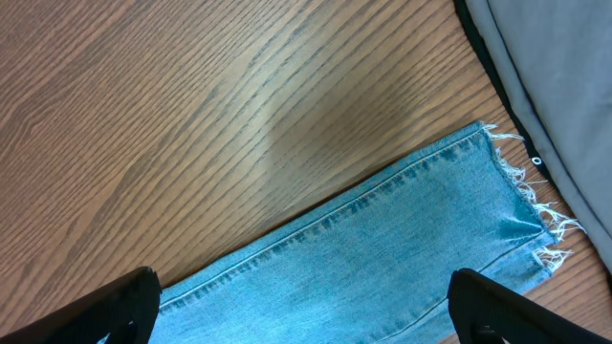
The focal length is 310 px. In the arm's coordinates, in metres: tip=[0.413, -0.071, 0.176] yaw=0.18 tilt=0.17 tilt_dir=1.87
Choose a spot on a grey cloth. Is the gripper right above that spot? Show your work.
Grey cloth: pixel (547, 36)
Where the gripper would land: (308, 156)
Gap right in the image: about 0.178 m
Gap up in the image: about 0.097 m
Image right, in the arm's axes = (cos(yaw), sin(yaw)) = (cos(0.18), sin(0.18)) = (0.984, 0.179)
Image up, in the arm's axes = (-sin(yaw), cos(yaw)) = (-0.179, 0.984)
Move = gap right * image right + gap up * image up = 0.178 * (0.984, 0.179) + 0.097 * (-0.179, 0.984) = (0.158, 0.127) m
Target = tip + move = (0.413, -0.071) + (0.158, 0.127) = (0.571, 0.056) m
Distance to move = sqrt(0.158^2 + 0.127^2) = 0.203 m
Lined up (within 0.02 m)? 0.203 >= 0.02, so no
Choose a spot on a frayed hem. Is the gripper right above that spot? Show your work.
Frayed hem: pixel (559, 224)
Where the gripper would land: (308, 156)
Gap right in the image: about 0.227 m
Gap up in the image: about -0.059 m
Image right, in the arm's axes = (cos(yaw), sin(yaw)) = (cos(0.18), sin(0.18)) = (0.984, 0.179)
Image up, in the arm's axes = (-sin(yaw), cos(yaw)) = (-0.179, 0.984)
Move = gap right * image right + gap up * image up = 0.227 * (0.984, 0.179) + (-0.059) * (-0.179, 0.984) = (0.234, -0.017) m
Target = tip + move = (0.413, -0.071) + (0.234, -0.017) = (0.647, -0.088) m
Distance to move = sqrt(0.234^2 + (-0.017)^2) = 0.235 m
Lined up (within 0.02 m)? 0.235 >= 0.02, so no
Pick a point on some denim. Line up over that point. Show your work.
Denim: pixel (338, 281)
Where the gripper would land: (308, 156)
Gap right in the image: about 0.031 m
Gap up in the image: about -0.122 m
Image right, in the arm's axes = (cos(yaw), sin(yaw)) = (cos(0.18), sin(0.18)) = (0.984, 0.179)
Image up, in the arm's axes = (-sin(yaw), cos(yaw)) = (-0.179, 0.984)
Move = gap right * image right + gap up * image up = 0.031 * (0.984, 0.179) + (-0.122) * (-0.179, 0.984) = (0.052, -0.114) m
Target = tip + move = (0.413, -0.071) + (0.052, -0.114) = (0.465, -0.185) m
Distance to move = sqrt(0.052^2 + (-0.114)^2) = 0.125 m
Lined up before the move (within 0.02 m)? 0.125 >= 0.02, so no
